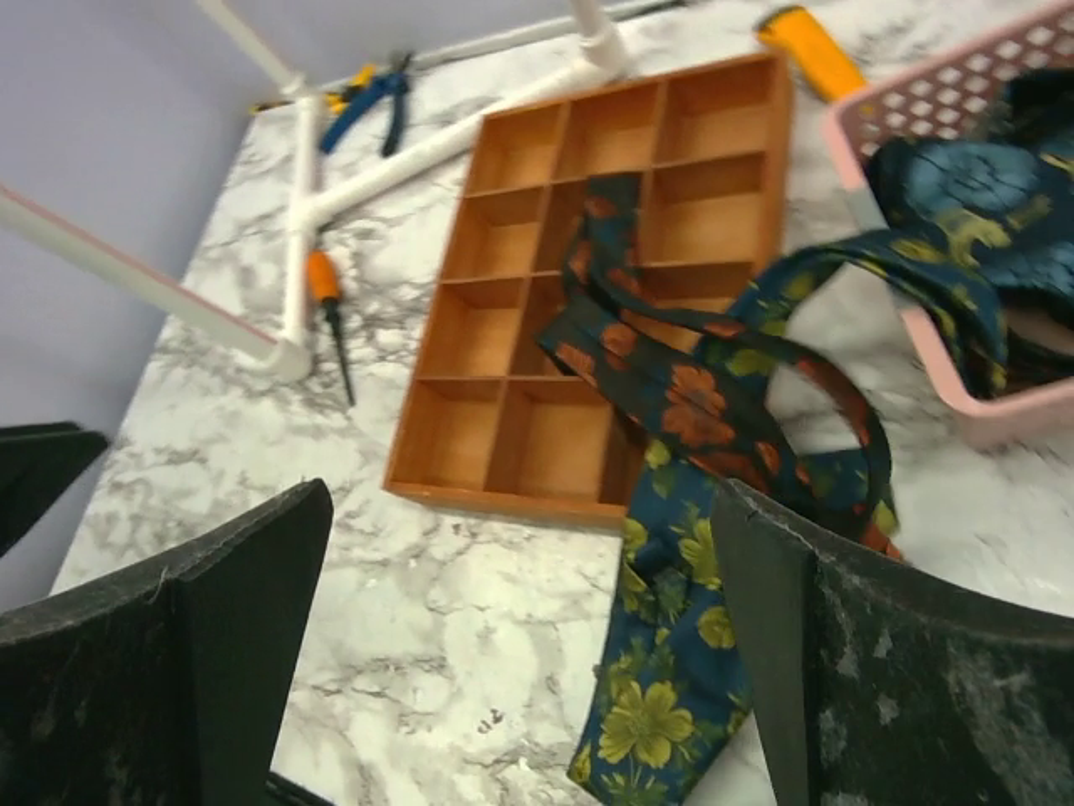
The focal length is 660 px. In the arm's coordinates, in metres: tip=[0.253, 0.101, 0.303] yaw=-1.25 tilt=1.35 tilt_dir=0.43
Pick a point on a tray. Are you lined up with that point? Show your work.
Tray: at (500, 435)
Where the gripper would land if lowered vertically: (760, 635)
Offset right in the image ~ -0.148 m
Offset up in the image ~ 0.140 m
Image right, in the arm's axes = (cos(yaw), sin(yaw)) = (cos(-1.25), sin(-1.25)) = (0.315, -0.949)
Image up, in the arm's axes = (-sin(yaw), cos(yaw)) = (0.949, 0.315)
Move = offset right * image right + offset up * image up = -0.148 * (0.315, -0.949) + 0.140 * (0.949, 0.315) = (0.086, 0.185) m
New position = tip + move = (0.253, 0.101) + (0.086, 0.185) = (0.339, 0.286) m
Distance to move = sqrt(0.086**2 + 0.185**2) = 0.204 m
Lined up (within 0.02 m)? 0.204 >= 0.02, so no
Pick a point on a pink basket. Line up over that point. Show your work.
Pink basket: at (937, 99)
Where the gripper would land if lowered vertically: (760, 635)
Offset right in the image ~ 0.159 m
Offset up in the image ~ 0.279 m
Image right, in the arm's axes = (cos(yaw), sin(yaw)) = (cos(-1.25), sin(-1.25)) = (0.315, -0.949)
Image up, in the arm's axes = (-sin(yaw), cos(yaw)) = (0.949, 0.315)
Move = offset right * image right + offset up * image up = 0.159 * (0.315, -0.949) + 0.279 * (0.949, 0.315) = (0.315, -0.063) m
New position = tip + move = (0.253, 0.101) + (0.315, -0.063) = (0.568, 0.038) m
Distance to move = sqrt(0.315**2 + (-0.063)**2) = 0.321 m
Lined up before the move (within 0.02 m)? 0.321 >= 0.02, so no
